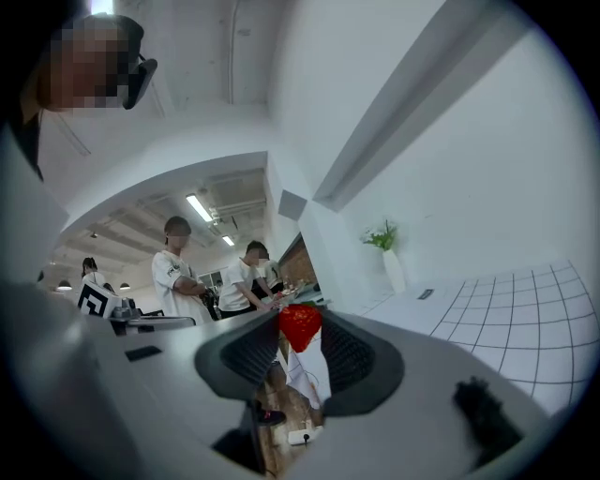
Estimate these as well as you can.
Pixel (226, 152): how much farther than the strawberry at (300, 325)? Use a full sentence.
The range offset of pixel (226, 152) beyond the strawberry at (300, 325) is 99.9 centimeters.
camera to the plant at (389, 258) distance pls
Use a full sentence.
From the viewpoint of this photo, the plant at (389, 258) is 58.2 centimeters away.
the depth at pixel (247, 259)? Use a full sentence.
The photo places pixel (247, 259) at a depth of 152.8 centimeters.
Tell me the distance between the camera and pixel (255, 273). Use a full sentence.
Pixel (255, 273) sits 164.9 centimeters from the camera.
